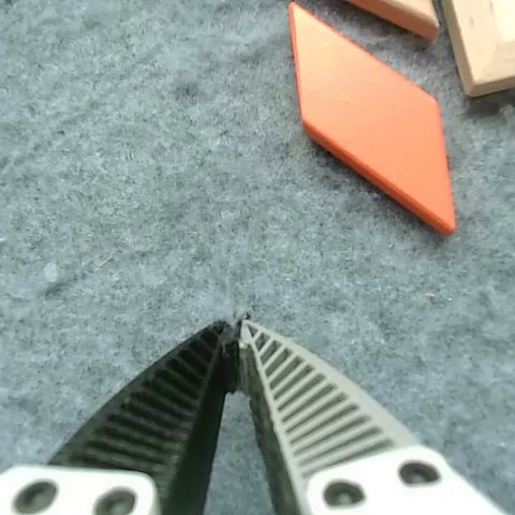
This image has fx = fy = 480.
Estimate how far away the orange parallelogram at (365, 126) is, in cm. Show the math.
True size ≈ 2.6 cm
Edges: (341, 160), (402, 76)
Apparent size = √((402 - 341)² + (160 - 76)²) = 104 px
Depth = focal length × true size / apparent size = 480 × 2.6 / 104 = 12.0 cm
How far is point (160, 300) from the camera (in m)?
0.141
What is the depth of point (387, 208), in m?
0.132
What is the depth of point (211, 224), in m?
0.140
